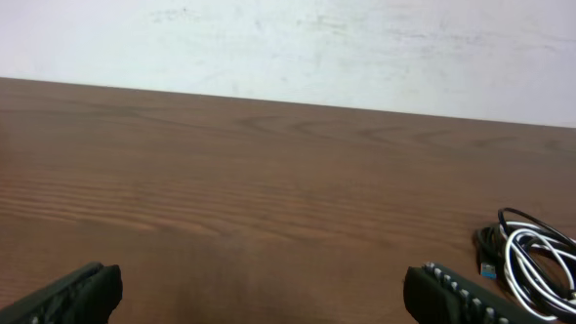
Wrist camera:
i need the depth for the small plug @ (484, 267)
30.1 cm
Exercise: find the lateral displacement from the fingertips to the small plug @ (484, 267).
Right by 21.0 cm
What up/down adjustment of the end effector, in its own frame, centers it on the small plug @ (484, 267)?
Down by 14.5 cm
